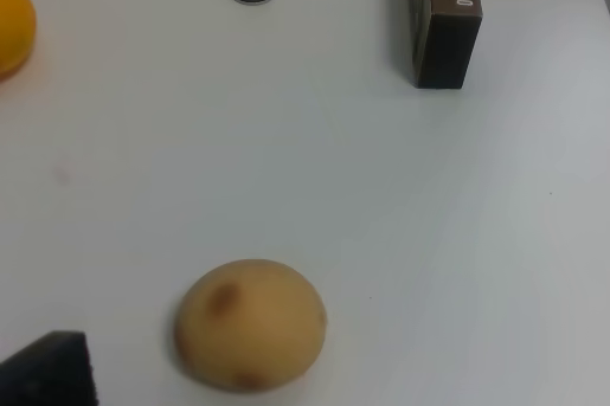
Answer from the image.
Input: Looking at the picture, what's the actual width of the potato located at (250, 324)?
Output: roughly 7.6 centimeters
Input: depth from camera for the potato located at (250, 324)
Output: The potato located at (250, 324) sits about 34.2 centimeters away.
